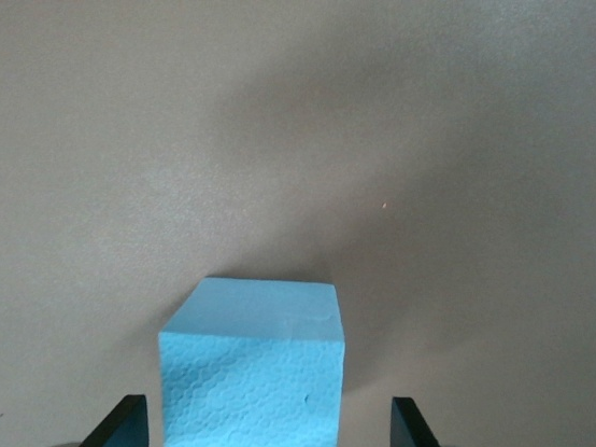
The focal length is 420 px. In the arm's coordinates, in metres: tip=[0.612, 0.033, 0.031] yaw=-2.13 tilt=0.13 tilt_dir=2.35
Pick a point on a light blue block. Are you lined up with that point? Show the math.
Light blue block: pixel (252, 349)
Going straight down, the gripper lands at: (268, 420)
Error right in the picture ~ -0.001 m
Error up in the picture ~ 0.042 m
Picture right, in the arm's axes = (cos(yaw), sin(yaw)) = (cos(-2.13), sin(-2.13)) = (-0.531, -0.848)
Picture up, in the arm's axes = (-sin(yaw), cos(yaw)) = (0.848, -0.531)
Move = error right * picture right + error up * picture up = -0.001 * (-0.531, -0.848) + 0.042 * (0.848, -0.531) = (0.036, -0.021) m
New position = tip + move = (0.612, 0.033) + (0.036, -0.021) = (0.648, 0.012) m
Distance to move = sqrt(0.036**2 + (-0.021)**2) = 0.042 m
Lined up (within 0.02 m)? 0.042 >= 0.02, so no
